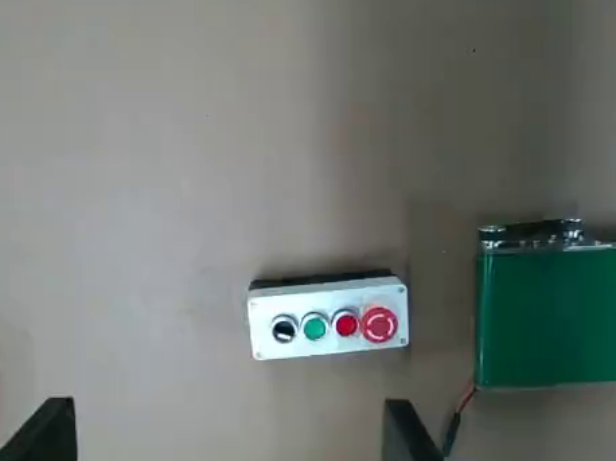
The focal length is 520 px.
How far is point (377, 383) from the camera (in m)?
0.64
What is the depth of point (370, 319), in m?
0.54
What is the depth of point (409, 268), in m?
0.61
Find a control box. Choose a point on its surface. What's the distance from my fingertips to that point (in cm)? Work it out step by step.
Where the fingertips would meet: pixel (232, 407), depth ~ 15.6 cm
Control box: pixel (346, 312), depth ~ 54.7 cm
Ahead = object depth - fingertip depth = 54.7 - 15.6 = 39.1 cm
Right of the fingertips ~ 9.8 cm
Down from the fingertips ~ 2.7 cm
Total distance = sqrt(ahead**2 + right**2 + down**2) = sqrt(39.1**2 + 9.8**2 + 2.7**2) = 40.4 cm
